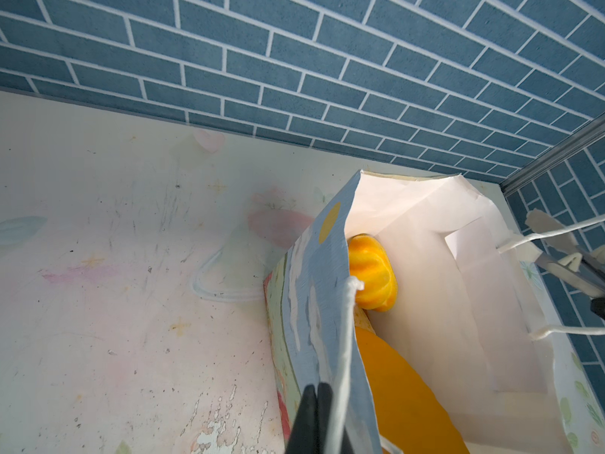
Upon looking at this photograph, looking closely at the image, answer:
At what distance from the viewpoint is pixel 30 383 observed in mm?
277

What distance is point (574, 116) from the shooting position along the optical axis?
571 mm

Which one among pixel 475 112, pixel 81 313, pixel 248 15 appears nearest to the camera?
pixel 81 313

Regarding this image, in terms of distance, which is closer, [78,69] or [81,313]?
[81,313]

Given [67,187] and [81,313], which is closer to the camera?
[81,313]

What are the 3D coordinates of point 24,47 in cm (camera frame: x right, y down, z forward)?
(-38.0, -23.0, 39.4)

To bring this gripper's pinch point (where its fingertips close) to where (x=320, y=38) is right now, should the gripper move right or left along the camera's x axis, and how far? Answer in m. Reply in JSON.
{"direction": "right", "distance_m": 0.024}

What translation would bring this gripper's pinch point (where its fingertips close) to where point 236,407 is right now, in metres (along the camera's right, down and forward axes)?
(-0.088, 0.158, 0.226)

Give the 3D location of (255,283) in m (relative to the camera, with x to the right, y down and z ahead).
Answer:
(-0.072, 0.084, 0.392)

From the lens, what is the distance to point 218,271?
38.5 cm

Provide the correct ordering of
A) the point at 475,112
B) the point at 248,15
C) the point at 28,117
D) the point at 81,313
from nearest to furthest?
1. the point at 81,313
2. the point at 248,15
3. the point at 28,117
4. the point at 475,112

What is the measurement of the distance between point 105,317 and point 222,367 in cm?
15.5

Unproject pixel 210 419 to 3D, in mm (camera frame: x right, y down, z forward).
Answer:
(-112, 221, 303)

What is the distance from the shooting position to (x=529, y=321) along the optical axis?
0.15 meters

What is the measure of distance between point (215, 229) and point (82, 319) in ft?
0.62

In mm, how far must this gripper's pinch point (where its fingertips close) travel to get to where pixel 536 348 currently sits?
156

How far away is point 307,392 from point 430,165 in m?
0.71

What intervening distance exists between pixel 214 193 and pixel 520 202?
852 mm

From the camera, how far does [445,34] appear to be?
40.7 cm

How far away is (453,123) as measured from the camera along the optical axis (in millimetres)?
556

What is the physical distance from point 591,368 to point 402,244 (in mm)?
728

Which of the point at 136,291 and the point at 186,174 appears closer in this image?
the point at 136,291

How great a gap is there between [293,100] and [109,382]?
46.9 cm

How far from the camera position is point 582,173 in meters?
0.61

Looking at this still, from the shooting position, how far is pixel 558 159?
652mm

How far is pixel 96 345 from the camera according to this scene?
1.009 ft

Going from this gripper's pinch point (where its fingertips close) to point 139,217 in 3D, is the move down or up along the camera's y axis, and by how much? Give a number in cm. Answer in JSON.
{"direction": "up", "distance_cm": 7.0}
